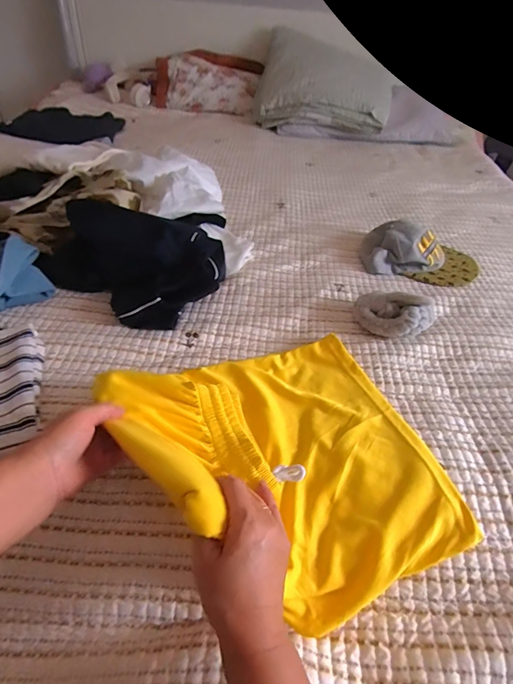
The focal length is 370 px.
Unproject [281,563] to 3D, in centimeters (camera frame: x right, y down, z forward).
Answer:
(2.1, 18.6, 31.1)

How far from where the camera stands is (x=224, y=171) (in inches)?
47.10

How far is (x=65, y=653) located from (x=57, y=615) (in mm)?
34

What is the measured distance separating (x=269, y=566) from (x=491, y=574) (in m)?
0.265

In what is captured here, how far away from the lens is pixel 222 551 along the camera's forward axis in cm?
28.4

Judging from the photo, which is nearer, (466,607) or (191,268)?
(466,607)

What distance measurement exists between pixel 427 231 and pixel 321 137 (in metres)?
0.927

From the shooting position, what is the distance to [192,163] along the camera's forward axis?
953 mm

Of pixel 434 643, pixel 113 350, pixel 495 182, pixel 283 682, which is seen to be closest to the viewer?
pixel 283 682

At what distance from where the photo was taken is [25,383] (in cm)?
46.2

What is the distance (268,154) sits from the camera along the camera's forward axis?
135.2 centimetres

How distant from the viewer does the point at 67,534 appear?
0.391m

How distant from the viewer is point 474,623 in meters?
0.363

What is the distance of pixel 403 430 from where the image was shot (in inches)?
19.10

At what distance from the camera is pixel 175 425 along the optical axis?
42.9 cm

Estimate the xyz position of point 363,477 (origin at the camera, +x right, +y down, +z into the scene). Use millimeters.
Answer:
(125, 158, 432)

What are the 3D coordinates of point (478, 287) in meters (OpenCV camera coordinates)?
(0.458, -0.112, 0.767)

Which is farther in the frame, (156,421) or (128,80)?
(128,80)

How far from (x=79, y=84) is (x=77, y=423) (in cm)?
192.4

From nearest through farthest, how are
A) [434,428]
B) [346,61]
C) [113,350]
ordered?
[434,428] → [113,350] → [346,61]

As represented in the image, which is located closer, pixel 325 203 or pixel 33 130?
pixel 325 203

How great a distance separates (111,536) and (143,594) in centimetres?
6.6

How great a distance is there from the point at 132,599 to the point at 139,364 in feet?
0.978
